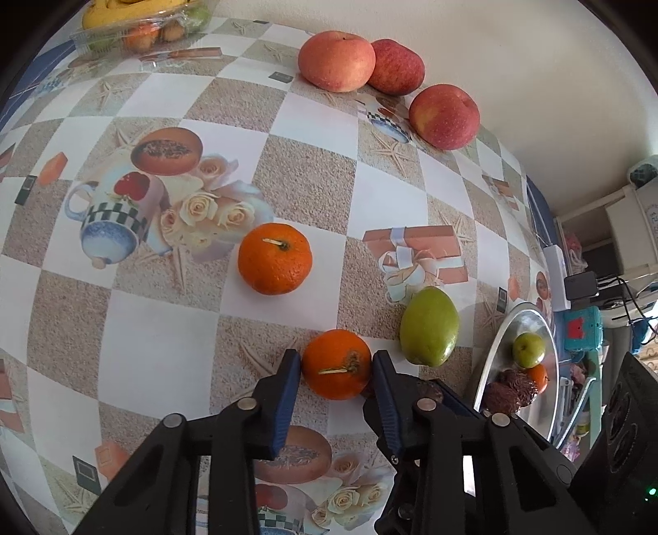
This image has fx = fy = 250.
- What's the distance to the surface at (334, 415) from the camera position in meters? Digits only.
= 0.130
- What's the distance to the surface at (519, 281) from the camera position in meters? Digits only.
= 0.234
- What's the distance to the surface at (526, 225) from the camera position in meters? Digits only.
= 0.303
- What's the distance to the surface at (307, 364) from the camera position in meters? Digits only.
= 0.114
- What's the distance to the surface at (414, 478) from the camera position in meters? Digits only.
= 0.076
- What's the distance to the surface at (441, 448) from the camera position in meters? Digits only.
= 0.056
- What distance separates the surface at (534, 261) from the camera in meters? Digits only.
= 0.262
